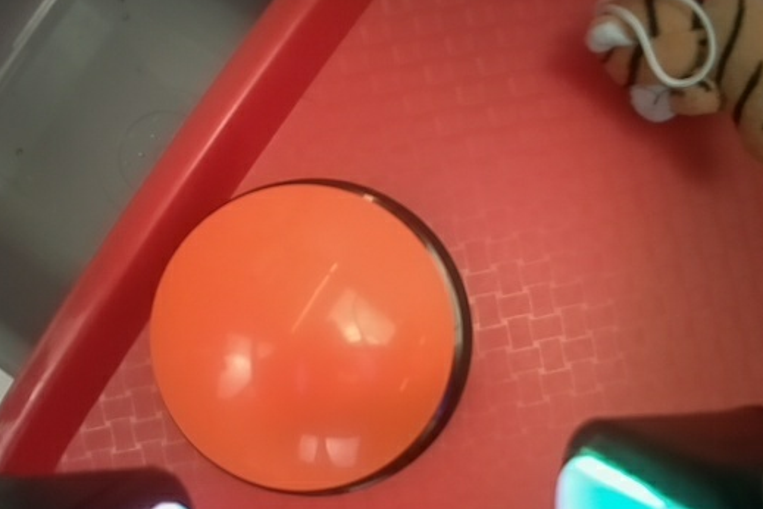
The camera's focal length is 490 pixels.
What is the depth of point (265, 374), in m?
0.11
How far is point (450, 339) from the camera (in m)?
0.11
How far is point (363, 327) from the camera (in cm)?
10.6
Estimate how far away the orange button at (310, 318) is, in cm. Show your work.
Actual size: about 7.0 cm
Edges: (310, 180), (310, 493)
Apparent size = 493 - 180 = 313 px
Depth = focal length * actual size / apparent size = 490 * 7.0 / 313 = 11.0 cm
